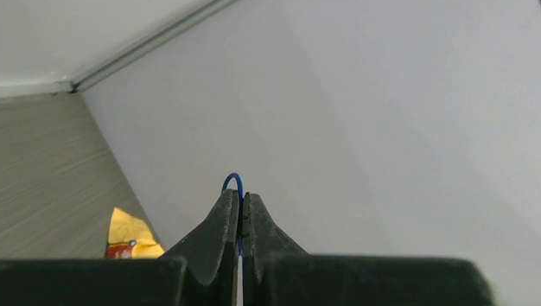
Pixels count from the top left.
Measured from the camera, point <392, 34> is 760 millimeters away.
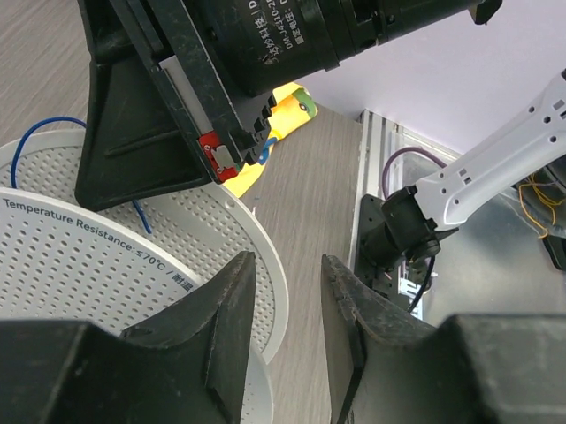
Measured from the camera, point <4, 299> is 144 millimeters away.
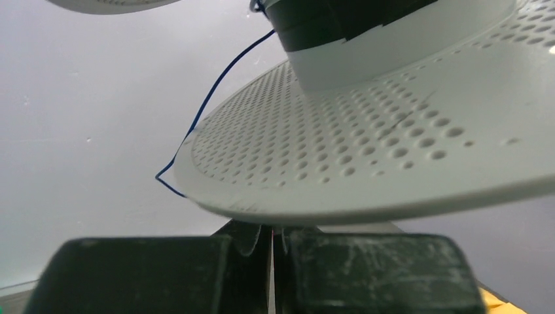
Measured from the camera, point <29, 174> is 421 millimeters away.
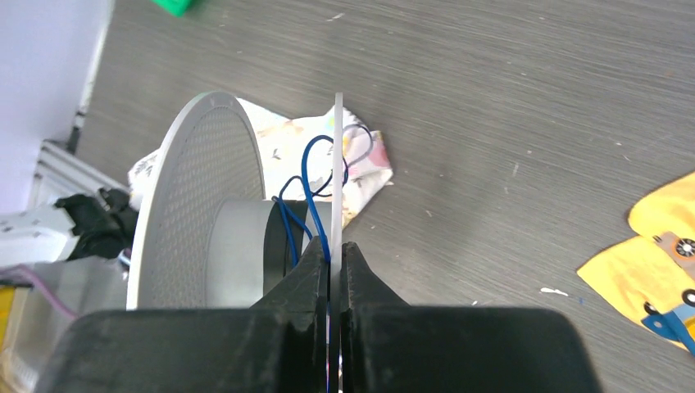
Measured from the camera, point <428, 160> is 453 millimeters away.
